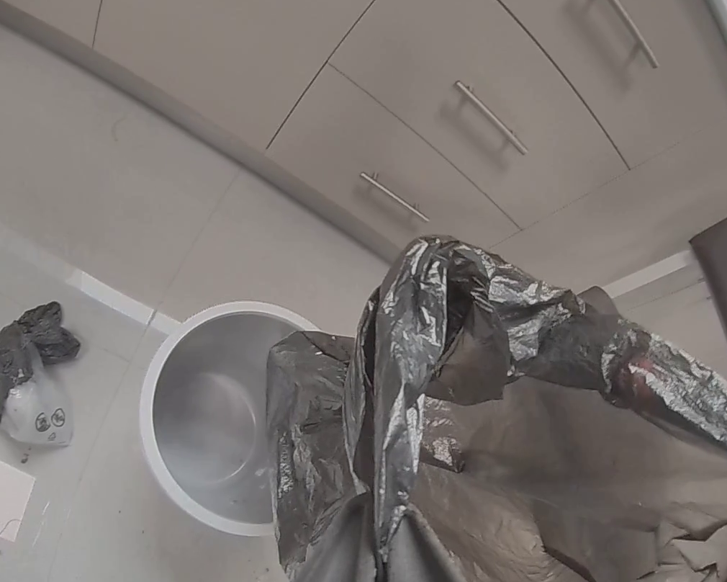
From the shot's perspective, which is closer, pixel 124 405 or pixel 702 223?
pixel 124 405

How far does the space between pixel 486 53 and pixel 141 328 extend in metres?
0.63

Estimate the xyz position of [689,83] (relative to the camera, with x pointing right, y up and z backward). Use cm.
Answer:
(44.6, 29.4, -36.9)

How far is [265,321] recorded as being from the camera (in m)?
0.41

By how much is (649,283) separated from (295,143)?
0.66 metres

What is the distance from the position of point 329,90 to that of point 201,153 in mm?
327

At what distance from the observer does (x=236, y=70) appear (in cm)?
52.5

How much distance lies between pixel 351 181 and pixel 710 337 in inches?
39.87

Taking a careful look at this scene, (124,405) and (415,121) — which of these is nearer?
(124,405)

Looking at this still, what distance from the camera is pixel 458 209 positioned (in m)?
0.67

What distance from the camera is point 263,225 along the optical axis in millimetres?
735

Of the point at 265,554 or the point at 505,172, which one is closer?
the point at 265,554

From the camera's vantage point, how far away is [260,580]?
1.541 ft

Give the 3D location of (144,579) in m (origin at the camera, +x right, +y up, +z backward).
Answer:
(-0.305, -0.391, -0.381)

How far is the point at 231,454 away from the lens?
0.53 m

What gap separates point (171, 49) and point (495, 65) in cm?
49.6

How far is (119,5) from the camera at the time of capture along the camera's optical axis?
0.44m

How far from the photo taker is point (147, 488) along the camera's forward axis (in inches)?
17.32

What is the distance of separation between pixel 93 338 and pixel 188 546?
13.04 inches

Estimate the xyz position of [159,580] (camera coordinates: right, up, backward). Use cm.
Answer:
(-28.8, -39.8, -39.2)

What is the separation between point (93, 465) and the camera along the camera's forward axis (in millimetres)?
410
